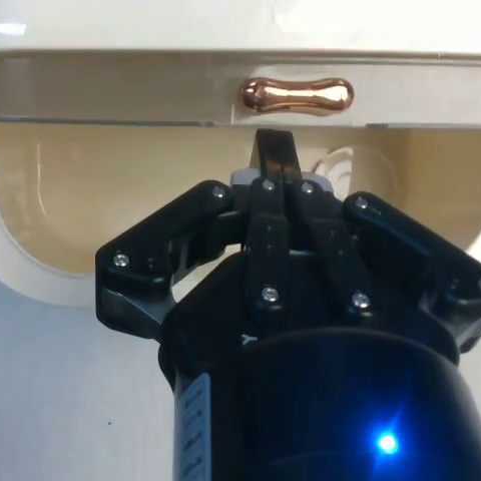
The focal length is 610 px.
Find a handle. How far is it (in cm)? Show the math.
Pixel: (296, 95)
Edges: (239, 95), (353, 97)
Apparent span = sqrt((353 - 239)^2 + (97 - 95)^2) = 114 px
Actual span: about 4.5 cm
Depth = focal length * actual span / apparent span = 610 * 4.5 / 114 = 24.1 cm
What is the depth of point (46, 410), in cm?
52.1
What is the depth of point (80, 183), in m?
0.505
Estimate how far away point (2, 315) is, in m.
0.515
